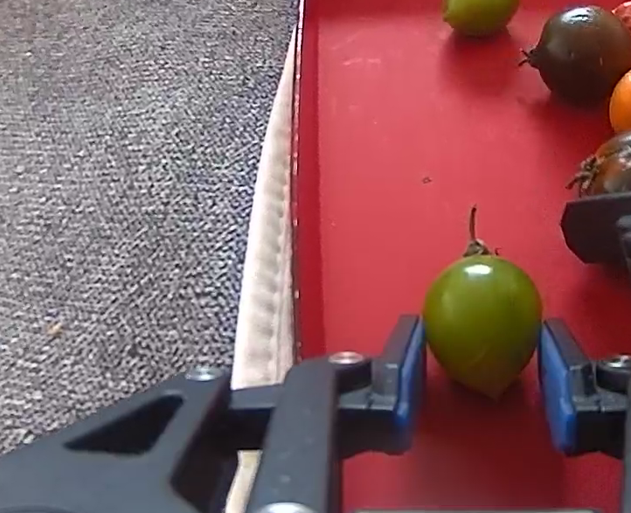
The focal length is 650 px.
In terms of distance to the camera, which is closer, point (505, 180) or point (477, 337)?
point (477, 337)

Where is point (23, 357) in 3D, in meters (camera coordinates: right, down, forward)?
(-0.096, 0.034, 0.194)

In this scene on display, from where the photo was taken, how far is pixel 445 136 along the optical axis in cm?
22.3

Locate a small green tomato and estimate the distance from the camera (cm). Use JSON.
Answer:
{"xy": [482, 325], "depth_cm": 14.2}

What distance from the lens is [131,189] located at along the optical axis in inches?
8.99

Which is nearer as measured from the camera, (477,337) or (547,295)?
(477,337)

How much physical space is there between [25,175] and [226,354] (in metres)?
0.13

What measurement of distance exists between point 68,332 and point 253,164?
0.09 meters

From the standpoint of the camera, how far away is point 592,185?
0.578ft

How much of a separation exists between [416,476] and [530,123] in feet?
0.44

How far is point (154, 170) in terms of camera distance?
0.23 meters

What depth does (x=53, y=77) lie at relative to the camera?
11.30 inches

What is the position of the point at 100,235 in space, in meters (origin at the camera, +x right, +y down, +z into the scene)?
(-0.076, -0.006, 0.219)

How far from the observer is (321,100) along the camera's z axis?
240 mm

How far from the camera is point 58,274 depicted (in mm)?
212

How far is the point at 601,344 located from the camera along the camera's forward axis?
170 millimetres

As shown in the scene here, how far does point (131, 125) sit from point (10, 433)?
12.8 centimetres

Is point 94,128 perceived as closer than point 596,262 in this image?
No

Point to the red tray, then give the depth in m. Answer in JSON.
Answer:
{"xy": [380, 128], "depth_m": 0.228}
